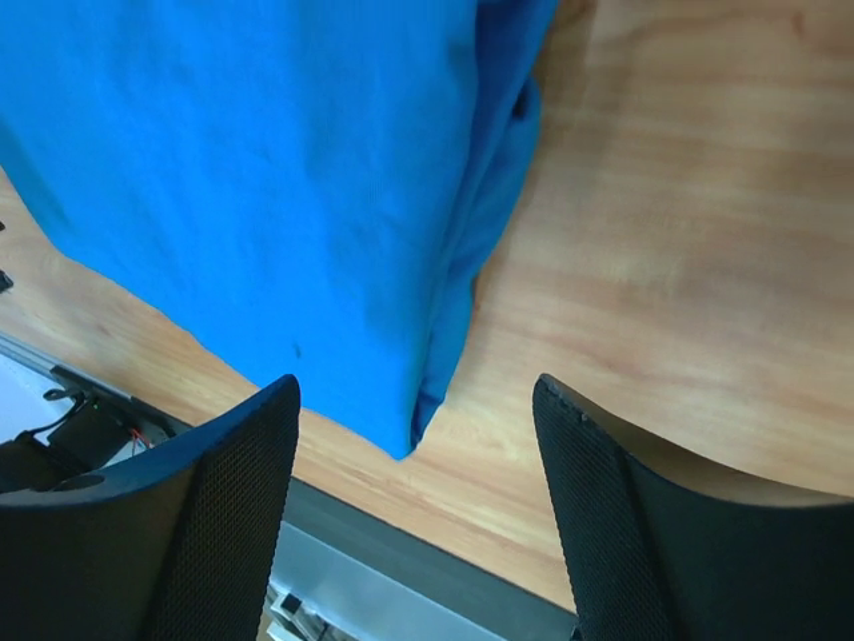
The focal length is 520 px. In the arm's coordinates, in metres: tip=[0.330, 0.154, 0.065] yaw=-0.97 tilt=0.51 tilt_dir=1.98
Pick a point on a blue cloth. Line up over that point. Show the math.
Blue cloth: pixel (295, 172)
Where the gripper would land: (473, 308)
Offset right in the picture ≈ -0.047 m
Offset up in the picture ≈ 0.048 m
Picture right, in the arm's axes = (cos(yaw), sin(yaw)) = (cos(-0.97), sin(-0.97)) = (0.565, -0.825)
Picture up, in the arm's axes = (-sin(yaw), cos(yaw)) = (0.825, 0.565)
Move = offset right · picture right + offset up · picture up = -0.047 · (0.565, -0.825) + 0.048 · (0.825, 0.565) = (0.013, 0.066) m
New position = tip + move = (0.330, 0.154) + (0.013, 0.066) = (0.343, 0.220) m
Length of the move = √(0.013² + 0.066²) = 0.067 m
Lined up to begin with (within 0.02 m)? 0.067 ≥ 0.02, so no
